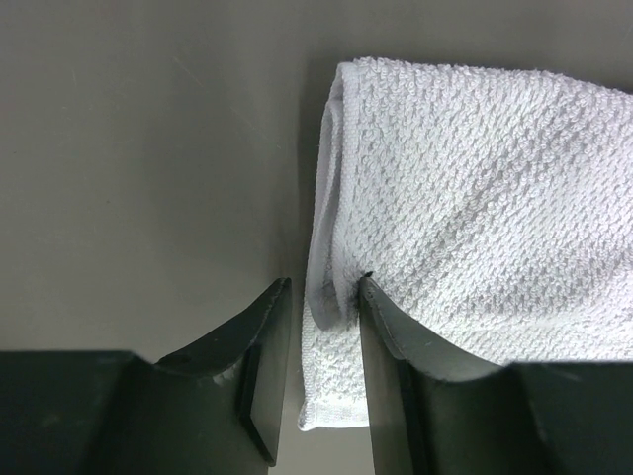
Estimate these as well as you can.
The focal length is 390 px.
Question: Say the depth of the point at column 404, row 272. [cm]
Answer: The camera is 14 centimeters from the point at column 404, row 272.

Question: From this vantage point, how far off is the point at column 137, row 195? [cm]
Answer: It's 13 centimeters away.

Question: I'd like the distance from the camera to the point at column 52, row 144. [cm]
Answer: About 12 centimeters from the camera.

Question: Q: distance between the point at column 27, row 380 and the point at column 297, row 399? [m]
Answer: The distance is about 0.16 meters.

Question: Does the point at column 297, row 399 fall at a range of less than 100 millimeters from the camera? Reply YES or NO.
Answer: NO

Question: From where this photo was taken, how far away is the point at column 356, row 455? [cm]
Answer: Close to 20 centimeters.

